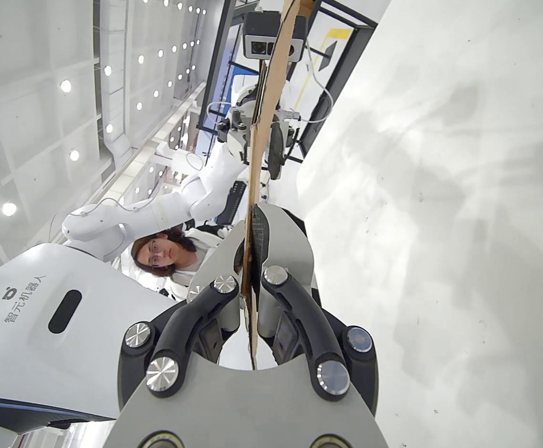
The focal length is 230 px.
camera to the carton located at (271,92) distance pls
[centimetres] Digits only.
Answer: 11.2
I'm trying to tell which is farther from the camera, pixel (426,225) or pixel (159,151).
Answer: pixel (159,151)
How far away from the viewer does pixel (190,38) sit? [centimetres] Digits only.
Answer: 481.6
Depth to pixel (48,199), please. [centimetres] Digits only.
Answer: 309.8
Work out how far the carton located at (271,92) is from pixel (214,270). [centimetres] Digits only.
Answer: 9.0
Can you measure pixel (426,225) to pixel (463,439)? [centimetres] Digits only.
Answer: 20.0
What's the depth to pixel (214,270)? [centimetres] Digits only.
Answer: 9.5
